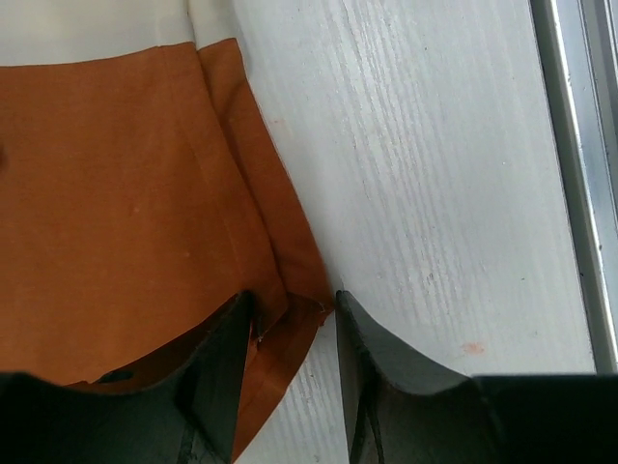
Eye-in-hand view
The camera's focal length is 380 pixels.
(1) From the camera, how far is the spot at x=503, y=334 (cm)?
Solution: 15.2 cm
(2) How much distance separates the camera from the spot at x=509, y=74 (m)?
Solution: 0.136 m
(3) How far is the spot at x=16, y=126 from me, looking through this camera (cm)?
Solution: 13.2 cm
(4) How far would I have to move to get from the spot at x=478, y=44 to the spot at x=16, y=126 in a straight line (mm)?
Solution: 168 mm
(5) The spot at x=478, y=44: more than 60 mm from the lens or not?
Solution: yep
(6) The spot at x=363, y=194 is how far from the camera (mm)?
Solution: 143 mm
